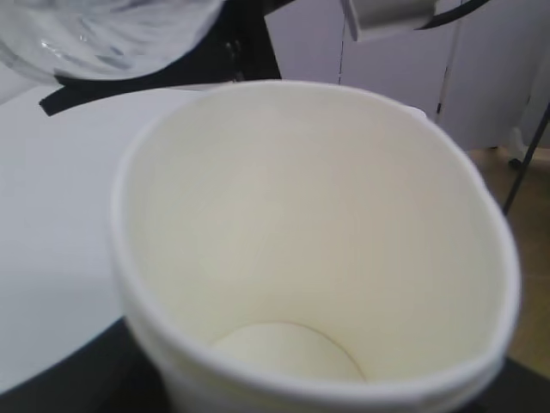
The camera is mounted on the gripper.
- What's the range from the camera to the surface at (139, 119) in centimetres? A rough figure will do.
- 57 cm.
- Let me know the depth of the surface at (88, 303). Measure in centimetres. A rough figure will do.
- 30 cm.
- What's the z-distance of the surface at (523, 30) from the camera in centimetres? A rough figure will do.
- 165 cm.
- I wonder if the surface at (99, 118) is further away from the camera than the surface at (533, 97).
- No.
